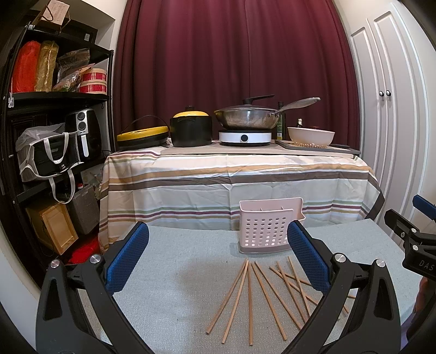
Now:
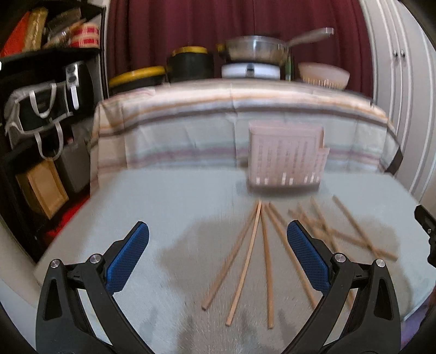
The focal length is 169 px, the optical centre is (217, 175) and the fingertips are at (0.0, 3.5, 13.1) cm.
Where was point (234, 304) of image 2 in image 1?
[227, 330]
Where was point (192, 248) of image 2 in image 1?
[196, 294]
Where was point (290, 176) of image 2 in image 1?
[271, 240]
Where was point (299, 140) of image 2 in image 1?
[279, 214]
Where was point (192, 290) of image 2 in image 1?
[199, 322]
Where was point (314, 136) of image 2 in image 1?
[292, 209]
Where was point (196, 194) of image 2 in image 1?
[198, 253]
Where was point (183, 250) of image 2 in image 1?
[190, 296]
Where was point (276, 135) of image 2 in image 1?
[261, 211]
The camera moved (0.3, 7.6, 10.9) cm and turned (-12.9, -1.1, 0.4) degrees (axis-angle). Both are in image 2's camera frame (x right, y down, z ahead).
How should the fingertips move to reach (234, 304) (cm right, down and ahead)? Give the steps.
Match in image 1: (227, 330)
Lens distortion: too large to triangulate
Depth by eye ≈ 16.3 cm
Right of the camera ≈ 2.1 cm
Down from the camera ≈ 16.0 cm
Offset = (right, down, depth) − fingertips = (2.1, 16.0, 16.3) − (0.0, 3.5, 13.1) = (2.1, 12.5, 3.2) cm
Between the fingers? no
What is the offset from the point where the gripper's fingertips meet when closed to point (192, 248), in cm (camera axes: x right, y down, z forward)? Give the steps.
Match in image 1: (196, 294)
Lens distortion: too large to triangulate
Depth by eye ≈ 24.6 cm
Right of the camera ≈ -4.0 cm
Down from the camera ≈ 11.5 cm
Offset = (right, down, depth) − fingertips = (-4.0, 11.5, 24.6) − (0.0, 3.5, 13.1) = (-4.0, 8.0, 11.5) cm
Between the fingers? no
